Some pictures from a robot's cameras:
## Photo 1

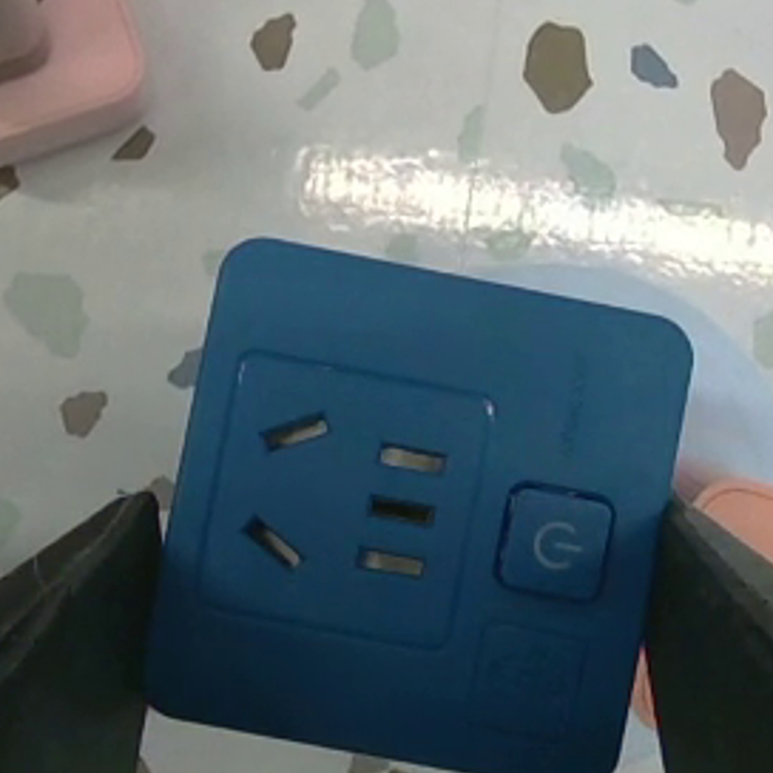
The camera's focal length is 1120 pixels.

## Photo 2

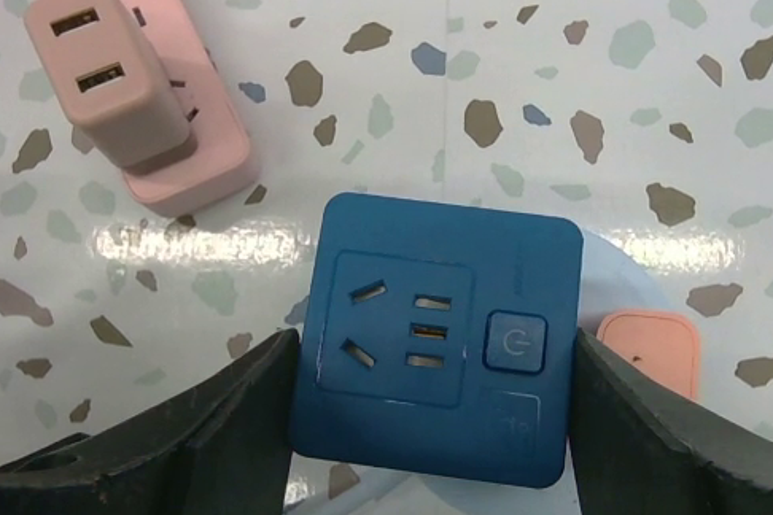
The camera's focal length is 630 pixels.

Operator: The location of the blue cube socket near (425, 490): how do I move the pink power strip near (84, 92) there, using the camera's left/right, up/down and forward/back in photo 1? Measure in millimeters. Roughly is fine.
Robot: 62 mm to the right, 67 mm down, 73 mm back
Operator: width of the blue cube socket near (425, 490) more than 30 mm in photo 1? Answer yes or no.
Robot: yes
